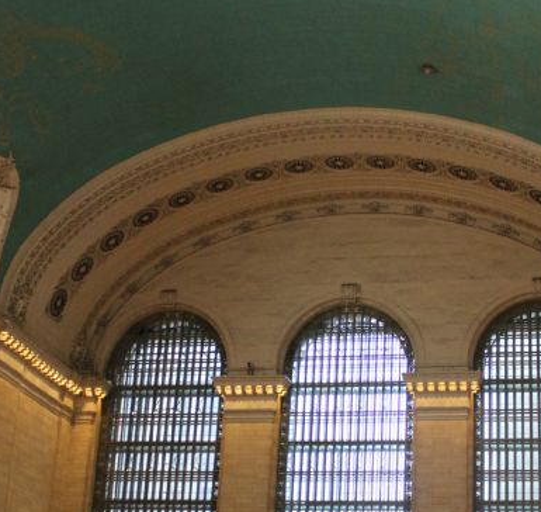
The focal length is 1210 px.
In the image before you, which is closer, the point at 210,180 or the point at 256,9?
the point at 256,9

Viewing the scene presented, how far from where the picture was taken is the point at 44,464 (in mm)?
33534

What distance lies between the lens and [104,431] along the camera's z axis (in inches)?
1382

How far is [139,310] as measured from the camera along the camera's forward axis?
118ft

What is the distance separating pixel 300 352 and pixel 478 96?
34.9ft

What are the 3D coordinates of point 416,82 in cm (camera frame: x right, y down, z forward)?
(333, -394, 2764)

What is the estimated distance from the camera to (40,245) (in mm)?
31350

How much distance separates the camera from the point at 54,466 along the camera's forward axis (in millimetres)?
34048

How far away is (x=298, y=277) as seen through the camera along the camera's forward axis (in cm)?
3527

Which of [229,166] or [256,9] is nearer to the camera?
[256,9]

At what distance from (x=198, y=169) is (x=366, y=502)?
10062mm

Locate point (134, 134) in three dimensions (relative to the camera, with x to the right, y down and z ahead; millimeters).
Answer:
(-3267, -2910, 29581)

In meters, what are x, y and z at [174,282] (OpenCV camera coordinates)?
(-2.82, 0.78, 36.01)

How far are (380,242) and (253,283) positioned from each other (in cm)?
388

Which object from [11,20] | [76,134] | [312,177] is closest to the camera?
[11,20]

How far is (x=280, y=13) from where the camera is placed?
2508 centimetres

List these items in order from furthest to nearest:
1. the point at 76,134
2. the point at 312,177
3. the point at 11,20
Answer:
the point at 312,177 → the point at 76,134 → the point at 11,20

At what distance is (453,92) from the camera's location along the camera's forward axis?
27.5 meters

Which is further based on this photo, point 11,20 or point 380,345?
point 380,345

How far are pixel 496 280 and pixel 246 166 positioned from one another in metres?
7.81

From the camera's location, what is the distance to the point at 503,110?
89.8 feet

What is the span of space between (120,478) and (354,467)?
6.75 meters

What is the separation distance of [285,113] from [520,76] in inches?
265
